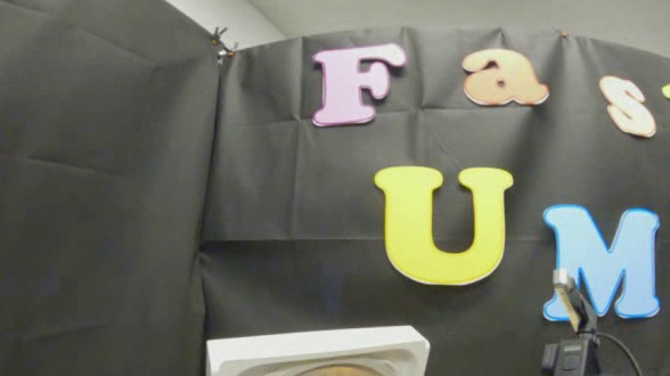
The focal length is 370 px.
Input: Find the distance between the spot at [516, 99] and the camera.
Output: The camera's distance to the spot at [516, 99] comes out to 78.4 centimetres.
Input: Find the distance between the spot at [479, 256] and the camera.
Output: The camera's distance to the spot at [479, 256] comes out to 70.1 centimetres.
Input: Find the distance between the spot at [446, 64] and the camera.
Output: The camera's distance to the spot at [446, 64] comes out to 86.2 centimetres.
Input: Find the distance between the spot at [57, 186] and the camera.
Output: The camera's distance to the spot at [57, 186] comes out to 52.4 centimetres.
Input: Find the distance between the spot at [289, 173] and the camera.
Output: The camera's distance to the spot at [289, 173] comes out to 87.4 centimetres.
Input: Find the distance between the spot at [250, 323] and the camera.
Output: The camera's distance to the spot at [250, 323] comes out to 79.0 centimetres.
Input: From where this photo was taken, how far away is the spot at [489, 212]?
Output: In this image, the depth of the spot at [489, 212] is roughly 72.1 centimetres.
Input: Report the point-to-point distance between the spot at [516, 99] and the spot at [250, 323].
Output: A straight line from the spot at [516, 99] to the spot at [250, 323] would be 88.9 centimetres long.
